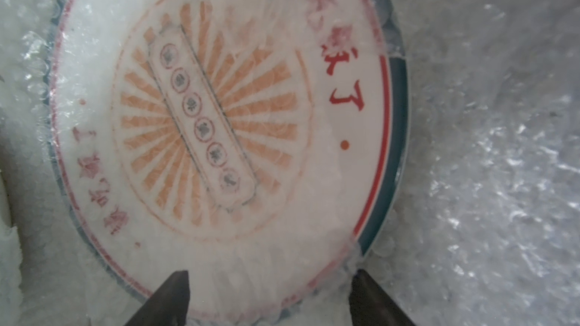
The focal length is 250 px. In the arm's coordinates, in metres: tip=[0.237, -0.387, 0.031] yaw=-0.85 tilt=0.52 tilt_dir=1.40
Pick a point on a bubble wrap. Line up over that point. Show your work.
Bubble wrap: pixel (503, 174)
Spot straight below the gripper: (286, 251)
Gap right in the image ≈ 0.073 m
Gap up in the image ≈ 0.039 m
Image right, in the arm's axes = (cos(yaw), sin(yaw)) = (cos(-0.85), sin(-0.85)) = (0.660, -0.751)
Image up, in the arm's axes = (-sin(yaw), cos(yaw)) = (0.751, 0.660)
Move = gap right × image right + gap up × image up = 0.073 × (0.660, -0.751) + 0.039 × (0.751, 0.660) = (0.077, -0.029) m
Goal = tip + move = (0.237, -0.387) + (0.077, -0.029) = (0.314, -0.416) m
Distance to move = √(0.077² + (-0.029)²) = 0.082 m
Lined up before moving (within 0.02 m)? 0.082 ≥ 0.02, so no
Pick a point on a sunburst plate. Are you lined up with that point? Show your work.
Sunburst plate: pixel (208, 119)
Spot straight below the gripper: (286, 251)
Gap right in the image ≈ -0.037 m
Gap up in the image ≈ 0.053 m
Image right, in the arm's axes = (cos(yaw), sin(yaw)) = (cos(-0.85), sin(-0.85)) = (0.660, -0.751)
Image up, in the arm's axes = (-sin(yaw), cos(yaw)) = (0.751, 0.660)
Move = gap right × image right + gap up × image up = -0.037 × (0.660, -0.751) + 0.053 × (0.751, 0.660) = (0.015, 0.063) m
Goal = tip + move = (0.237, -0.387) + (0.015, 0.063) = (0.252, -0.324) m
Distance to move = √(0.015² + 0.063²) = 0.065 m
Lined up (within 0.02 m)? 0.065 ≥ 0.02, so no
